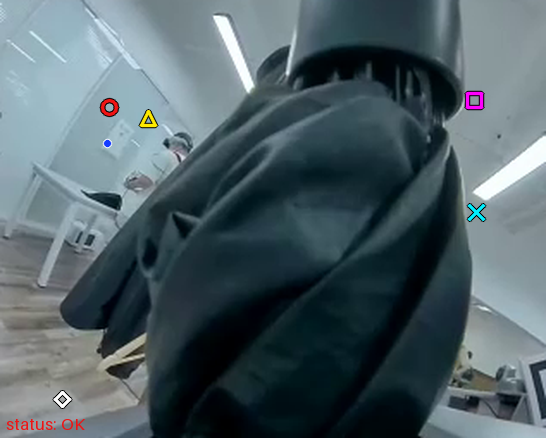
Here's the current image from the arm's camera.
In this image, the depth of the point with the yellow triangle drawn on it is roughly 3.73 m.
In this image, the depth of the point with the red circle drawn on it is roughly 3.09 m.
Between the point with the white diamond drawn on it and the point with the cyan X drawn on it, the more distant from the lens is the point with the cyan X drawn on it.
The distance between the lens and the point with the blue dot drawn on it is 3.26 m.
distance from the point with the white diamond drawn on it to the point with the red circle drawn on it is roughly 3.42 m
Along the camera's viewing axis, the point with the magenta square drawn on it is 2.57 m out.
